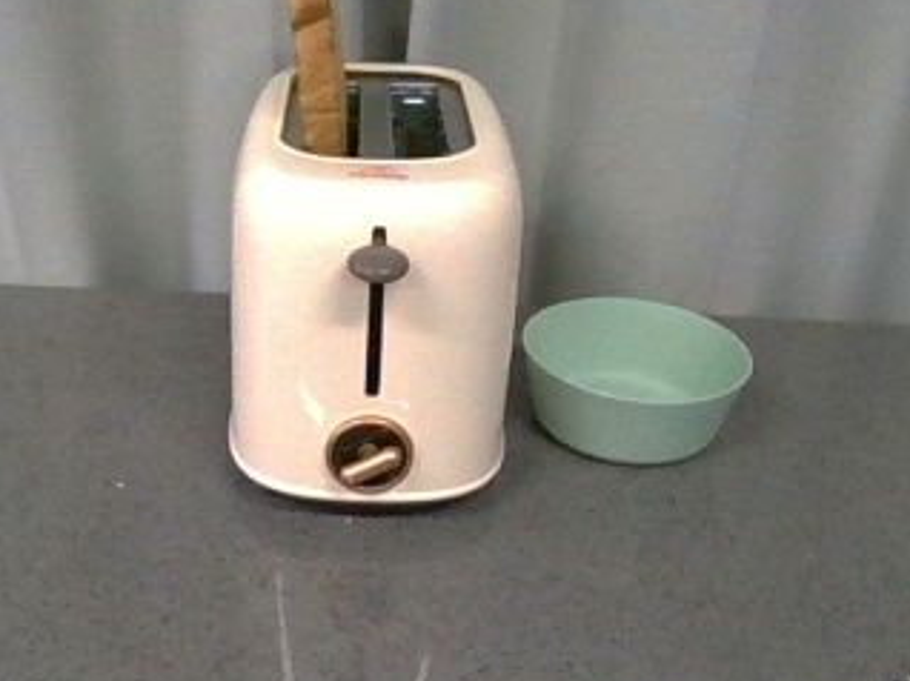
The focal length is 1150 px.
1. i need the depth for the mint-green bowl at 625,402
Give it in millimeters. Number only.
560
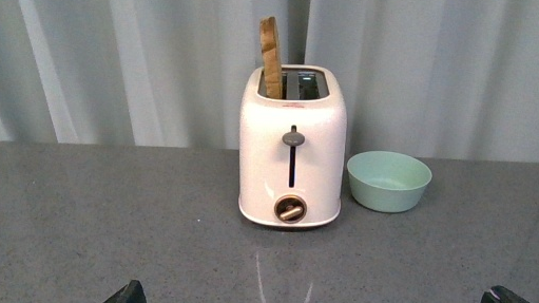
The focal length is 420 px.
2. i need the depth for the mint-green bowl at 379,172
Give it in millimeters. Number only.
667
